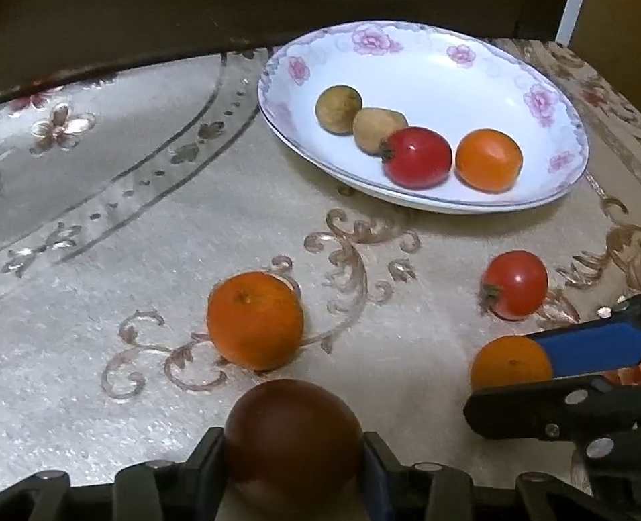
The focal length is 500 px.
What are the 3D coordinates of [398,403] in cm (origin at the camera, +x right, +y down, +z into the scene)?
(2.9, 5.2, 17.7)

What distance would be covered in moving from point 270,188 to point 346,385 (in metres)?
0.110

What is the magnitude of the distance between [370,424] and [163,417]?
0.074 metres

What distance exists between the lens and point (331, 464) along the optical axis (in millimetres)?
122

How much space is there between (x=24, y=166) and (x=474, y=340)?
250mm

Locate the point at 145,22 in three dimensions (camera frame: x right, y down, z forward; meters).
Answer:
(-0.109, -0.157, 0.283)

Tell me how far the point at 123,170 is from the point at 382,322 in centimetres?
15.6

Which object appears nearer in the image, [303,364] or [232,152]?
[303,364]

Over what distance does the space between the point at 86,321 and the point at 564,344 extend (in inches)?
7.28

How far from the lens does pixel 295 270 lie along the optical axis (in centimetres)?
21.4

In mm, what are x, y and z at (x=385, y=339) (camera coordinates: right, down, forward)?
(26, 31, 195)

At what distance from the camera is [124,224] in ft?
0.731

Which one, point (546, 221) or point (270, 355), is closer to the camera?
point (270, 355)

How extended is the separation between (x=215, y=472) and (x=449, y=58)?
11.50 inches

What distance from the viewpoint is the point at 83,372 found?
172 mm

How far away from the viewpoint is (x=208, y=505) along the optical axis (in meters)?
0.103

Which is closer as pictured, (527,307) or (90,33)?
(527,307)

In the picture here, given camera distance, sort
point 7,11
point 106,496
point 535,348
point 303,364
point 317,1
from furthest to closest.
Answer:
1. point 317,1
2. point 7,11
3. point 303,364
4. point 535,348
5. point 106,496

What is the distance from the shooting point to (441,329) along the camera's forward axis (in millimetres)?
200

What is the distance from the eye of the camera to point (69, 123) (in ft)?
0.881

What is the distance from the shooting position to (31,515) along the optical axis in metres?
0.065

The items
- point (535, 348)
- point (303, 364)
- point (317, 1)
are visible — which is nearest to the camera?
point (535, 348)

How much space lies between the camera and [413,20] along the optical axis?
34.0cm
